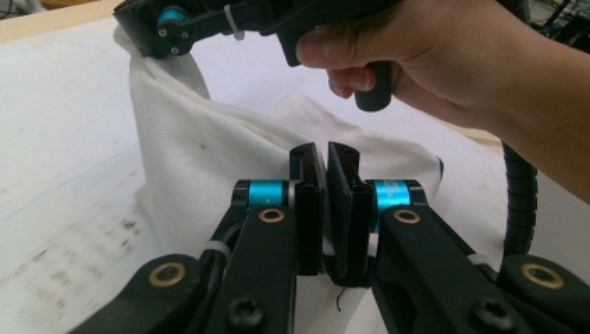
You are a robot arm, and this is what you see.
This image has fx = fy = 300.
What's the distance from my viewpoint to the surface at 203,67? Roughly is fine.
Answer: 35 centimeters
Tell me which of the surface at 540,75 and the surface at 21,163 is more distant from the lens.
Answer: The surface at 21,163
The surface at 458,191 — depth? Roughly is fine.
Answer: 29 centimeters
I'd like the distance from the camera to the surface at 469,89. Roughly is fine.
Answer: 14 centimeters
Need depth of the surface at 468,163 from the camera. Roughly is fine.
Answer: 33 centimeters
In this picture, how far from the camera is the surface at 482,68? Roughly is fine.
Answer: 13 centimeters
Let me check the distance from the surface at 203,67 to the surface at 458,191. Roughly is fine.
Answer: 30 centimeters
